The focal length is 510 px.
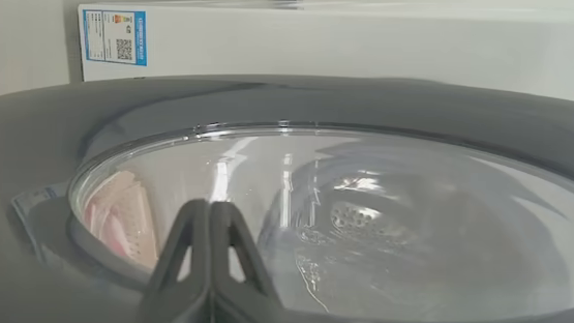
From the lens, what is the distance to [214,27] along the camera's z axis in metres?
0.532

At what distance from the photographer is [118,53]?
22.98 inches

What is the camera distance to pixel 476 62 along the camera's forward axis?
17.37 inches

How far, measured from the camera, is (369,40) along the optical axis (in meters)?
0.465

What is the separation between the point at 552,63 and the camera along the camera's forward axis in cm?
42.5

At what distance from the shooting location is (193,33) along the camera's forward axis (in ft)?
1.775

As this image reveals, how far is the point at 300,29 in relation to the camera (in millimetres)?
488

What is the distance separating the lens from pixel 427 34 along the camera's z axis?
44.7 cm
